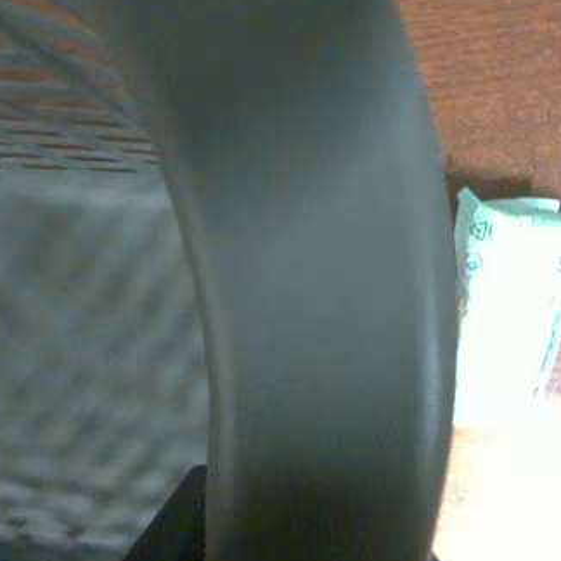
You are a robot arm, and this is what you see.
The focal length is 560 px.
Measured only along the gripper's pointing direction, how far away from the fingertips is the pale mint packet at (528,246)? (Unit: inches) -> 7.2 in.
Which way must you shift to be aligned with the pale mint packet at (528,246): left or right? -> Right.
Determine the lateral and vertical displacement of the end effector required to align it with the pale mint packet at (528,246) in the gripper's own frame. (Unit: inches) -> Right 4.6 in, down 0.9 in.
